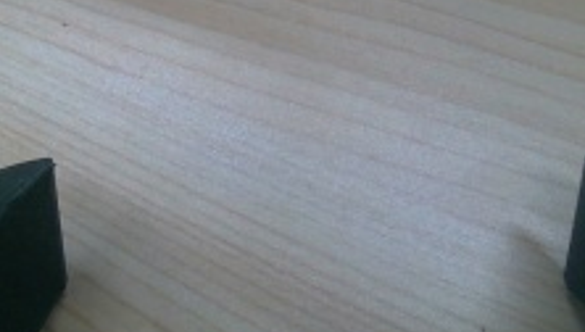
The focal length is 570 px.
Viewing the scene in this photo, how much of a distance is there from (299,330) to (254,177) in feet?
0.10

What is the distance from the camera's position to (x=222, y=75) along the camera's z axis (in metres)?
0.13

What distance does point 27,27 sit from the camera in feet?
0.43

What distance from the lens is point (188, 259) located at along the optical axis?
10.7cm

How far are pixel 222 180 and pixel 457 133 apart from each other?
0.164ft

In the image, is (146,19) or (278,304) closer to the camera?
(278,304)

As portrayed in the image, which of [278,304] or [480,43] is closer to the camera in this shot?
[278,304]

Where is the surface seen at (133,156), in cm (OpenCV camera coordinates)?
(-3.3, -0.2, 11.6)

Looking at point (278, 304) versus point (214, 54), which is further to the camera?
point (214, 54)

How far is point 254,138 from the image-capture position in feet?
0.39

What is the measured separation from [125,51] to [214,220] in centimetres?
4.8

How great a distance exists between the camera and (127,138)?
0.12m

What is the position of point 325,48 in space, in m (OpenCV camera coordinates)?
(0.007, -0.027, 0.133)

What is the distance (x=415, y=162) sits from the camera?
0.12m

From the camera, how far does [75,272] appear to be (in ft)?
0.34

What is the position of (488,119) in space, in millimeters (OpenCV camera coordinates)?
(41, -10, 124)

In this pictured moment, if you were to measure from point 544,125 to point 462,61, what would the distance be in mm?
22

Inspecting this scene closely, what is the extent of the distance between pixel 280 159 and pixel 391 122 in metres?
0.03

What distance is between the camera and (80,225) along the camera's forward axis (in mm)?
109

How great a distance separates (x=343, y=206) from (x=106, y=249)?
0.05 metres

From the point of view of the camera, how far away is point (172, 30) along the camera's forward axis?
133mm
